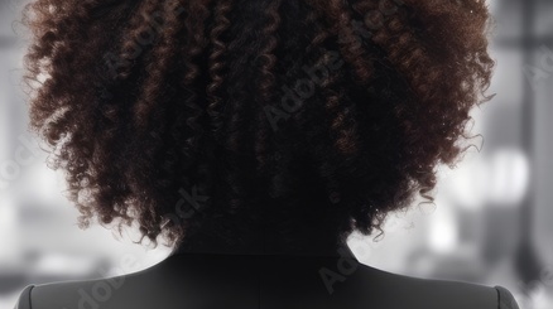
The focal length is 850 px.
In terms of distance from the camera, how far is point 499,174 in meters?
5.75

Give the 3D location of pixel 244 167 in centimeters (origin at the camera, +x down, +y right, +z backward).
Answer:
(1, -3, -76)

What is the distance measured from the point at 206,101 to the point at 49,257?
523 cm

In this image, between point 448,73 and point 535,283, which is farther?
point 535,283

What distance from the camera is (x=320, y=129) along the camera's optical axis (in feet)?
2.44

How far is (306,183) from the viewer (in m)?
0.77

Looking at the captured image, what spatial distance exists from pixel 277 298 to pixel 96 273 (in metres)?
5.23

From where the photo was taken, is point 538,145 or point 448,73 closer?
point 448,73

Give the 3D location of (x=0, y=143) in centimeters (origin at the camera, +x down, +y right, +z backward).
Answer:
(-8, -186, -569)

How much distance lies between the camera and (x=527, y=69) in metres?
5.88

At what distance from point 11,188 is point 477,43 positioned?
5.22 m

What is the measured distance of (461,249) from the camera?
5704 millimetres

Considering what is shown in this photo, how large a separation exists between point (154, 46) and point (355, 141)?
20cm

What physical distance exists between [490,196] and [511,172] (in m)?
0.22

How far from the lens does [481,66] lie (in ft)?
2.85

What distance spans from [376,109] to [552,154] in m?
5.31

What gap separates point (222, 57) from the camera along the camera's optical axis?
74 cm

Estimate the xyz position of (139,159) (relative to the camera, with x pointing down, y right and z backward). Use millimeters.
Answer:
(5, -126, -780)

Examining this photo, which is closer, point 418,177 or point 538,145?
point 418,177

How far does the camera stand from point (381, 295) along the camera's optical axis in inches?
30.1

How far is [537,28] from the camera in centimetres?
594
